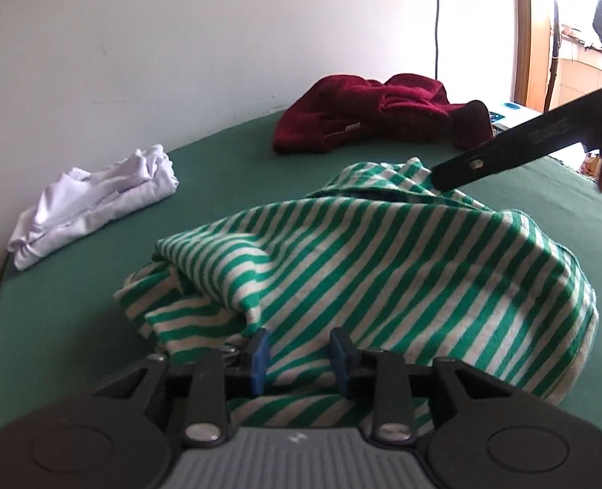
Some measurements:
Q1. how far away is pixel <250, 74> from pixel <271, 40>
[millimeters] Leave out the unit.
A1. 85

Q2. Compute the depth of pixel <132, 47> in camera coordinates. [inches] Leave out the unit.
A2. 16.9

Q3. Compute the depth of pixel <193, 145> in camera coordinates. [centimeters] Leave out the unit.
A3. 55.7

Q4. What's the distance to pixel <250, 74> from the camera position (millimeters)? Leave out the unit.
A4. 577

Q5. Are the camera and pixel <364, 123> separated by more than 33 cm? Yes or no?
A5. Yes.

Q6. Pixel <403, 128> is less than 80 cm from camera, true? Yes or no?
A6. Yes.

